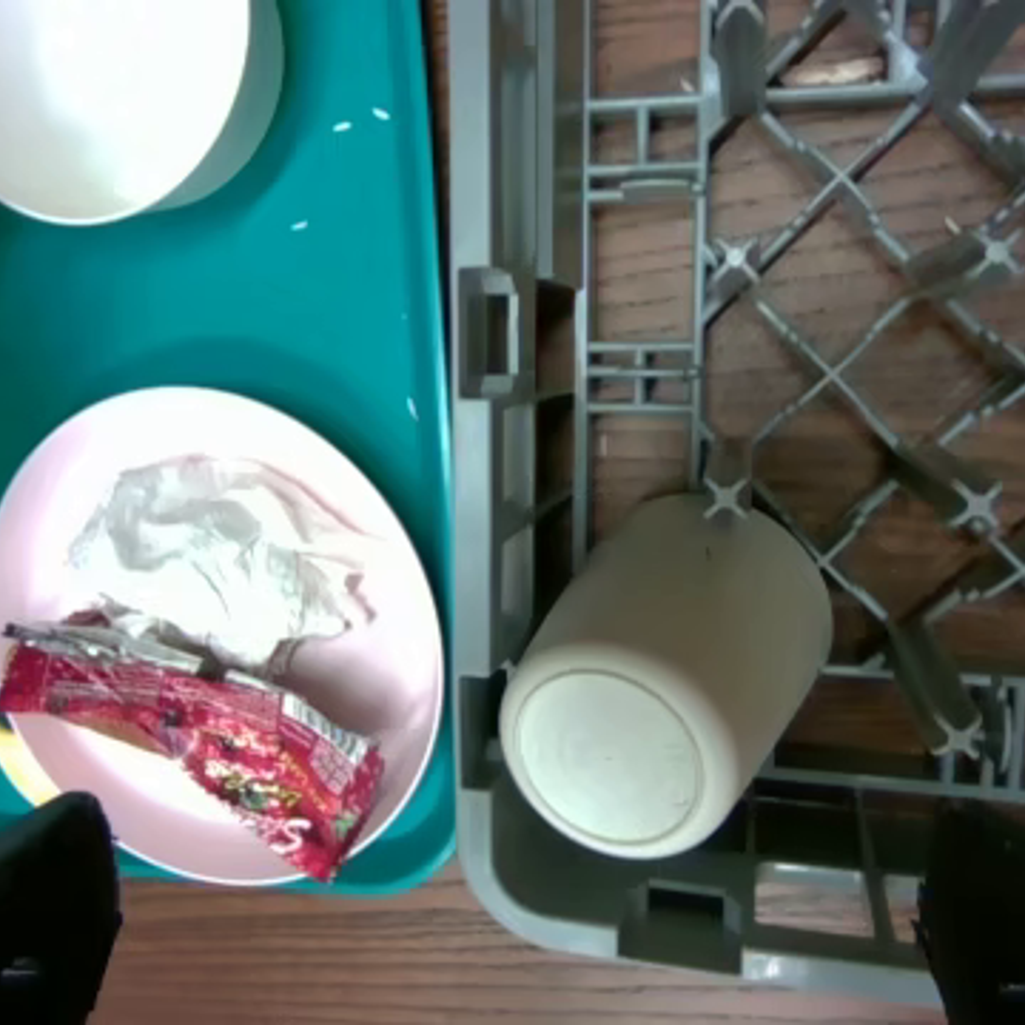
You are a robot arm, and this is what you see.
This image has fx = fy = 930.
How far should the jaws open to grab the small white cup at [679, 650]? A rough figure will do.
2 inches
